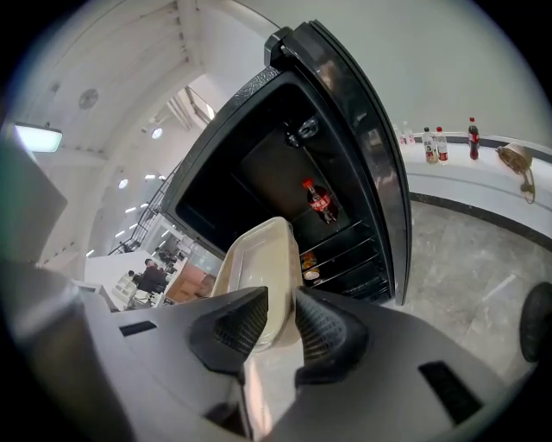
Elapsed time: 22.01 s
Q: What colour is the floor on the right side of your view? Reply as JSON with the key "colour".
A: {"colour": "grey"}
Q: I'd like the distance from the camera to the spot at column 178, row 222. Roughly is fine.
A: 26 centimetres
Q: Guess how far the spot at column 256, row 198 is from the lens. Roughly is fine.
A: 58 centimetres
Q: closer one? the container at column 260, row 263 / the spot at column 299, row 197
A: The container at column 260, row 263
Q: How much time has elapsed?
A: 22.01 s
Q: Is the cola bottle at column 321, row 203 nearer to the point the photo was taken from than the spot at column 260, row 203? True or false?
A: True
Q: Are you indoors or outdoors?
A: Indoors
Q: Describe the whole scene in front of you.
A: Your gripper is in front of an open black appliance that looks like a small fridge, with a bottle with a red label inside it and a pale, shallow container near your jaws. To the right, several bottles and a brown item stand on a white ledge along the wall. To the left is a bright white room with ceiling lights and a person sitting in the background.
